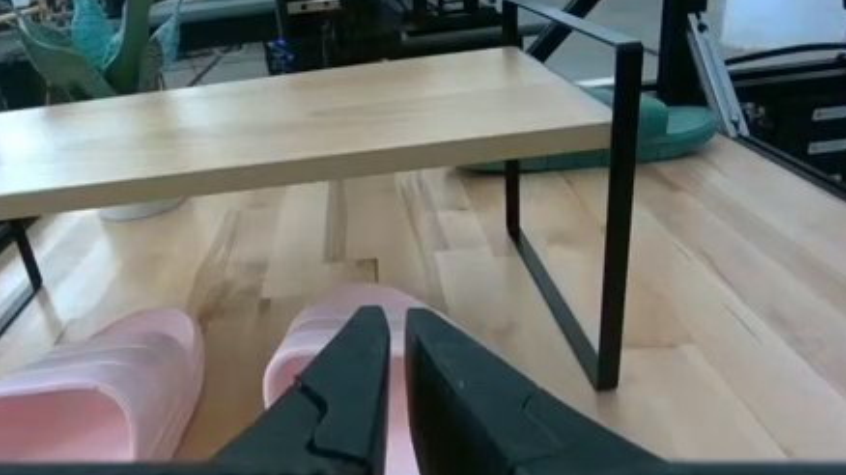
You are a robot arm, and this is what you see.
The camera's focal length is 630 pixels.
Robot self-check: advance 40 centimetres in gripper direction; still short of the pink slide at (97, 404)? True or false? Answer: false
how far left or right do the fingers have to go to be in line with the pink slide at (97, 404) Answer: left by 14.9 centimetres
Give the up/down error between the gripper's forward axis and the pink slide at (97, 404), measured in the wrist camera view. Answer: down by 16.4 centimetres
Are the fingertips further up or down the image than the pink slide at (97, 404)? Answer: up
